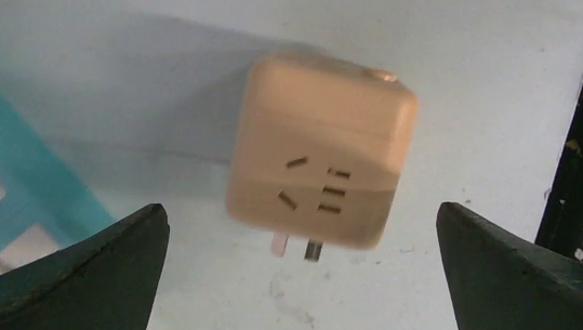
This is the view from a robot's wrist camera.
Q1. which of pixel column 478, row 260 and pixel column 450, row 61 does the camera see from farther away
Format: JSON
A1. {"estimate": "pixel column 450, row 61"}

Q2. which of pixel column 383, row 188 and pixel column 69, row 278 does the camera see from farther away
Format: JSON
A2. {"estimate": "pixel column 383, row 188"}

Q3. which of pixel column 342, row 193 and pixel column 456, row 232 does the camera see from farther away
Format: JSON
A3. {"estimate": "pixel column 342, row 193"}

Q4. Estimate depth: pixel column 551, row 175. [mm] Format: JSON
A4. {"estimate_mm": 205}

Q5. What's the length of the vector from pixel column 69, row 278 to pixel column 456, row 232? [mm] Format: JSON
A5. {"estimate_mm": 95}

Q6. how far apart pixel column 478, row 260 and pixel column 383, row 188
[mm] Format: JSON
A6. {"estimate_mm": 46}

